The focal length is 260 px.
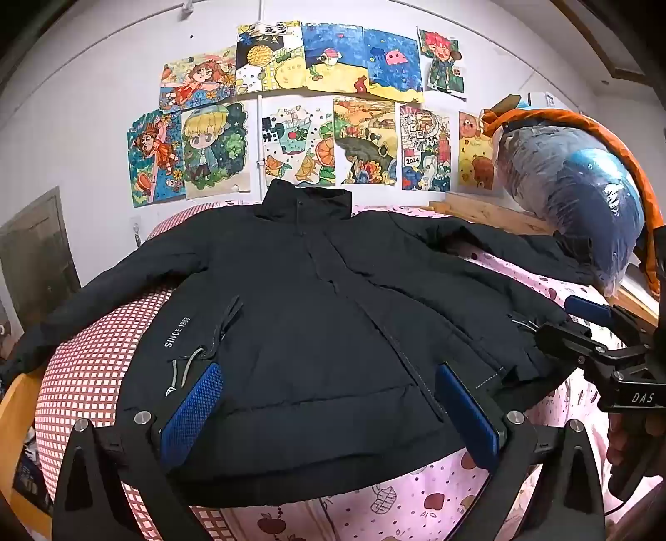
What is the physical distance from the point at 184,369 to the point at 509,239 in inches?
23.15

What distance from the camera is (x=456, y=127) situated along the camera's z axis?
0.883 meters

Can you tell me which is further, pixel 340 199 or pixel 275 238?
pixel 340 199

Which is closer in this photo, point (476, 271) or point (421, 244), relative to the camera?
point (476, 271)

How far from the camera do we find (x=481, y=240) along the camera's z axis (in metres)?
0.431

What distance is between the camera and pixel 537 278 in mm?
337

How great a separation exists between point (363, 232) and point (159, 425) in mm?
554

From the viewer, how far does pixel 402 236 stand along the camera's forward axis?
554 millimetres

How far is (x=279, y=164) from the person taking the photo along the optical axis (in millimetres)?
832

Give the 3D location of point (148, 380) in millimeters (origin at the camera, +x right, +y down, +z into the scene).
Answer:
(-126, 64, 139)

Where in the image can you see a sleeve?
(95, 308)

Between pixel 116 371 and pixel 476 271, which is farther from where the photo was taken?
pixel 476 271

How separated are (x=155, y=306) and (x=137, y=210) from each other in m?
0.769

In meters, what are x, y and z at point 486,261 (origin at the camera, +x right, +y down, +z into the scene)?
(0.307, -0.052, 0.435)

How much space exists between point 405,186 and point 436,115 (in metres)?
0.374

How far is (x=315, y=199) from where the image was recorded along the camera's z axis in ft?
2.080

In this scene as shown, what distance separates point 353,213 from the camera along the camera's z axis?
73.8 cm

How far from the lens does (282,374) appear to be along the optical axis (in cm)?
16.1
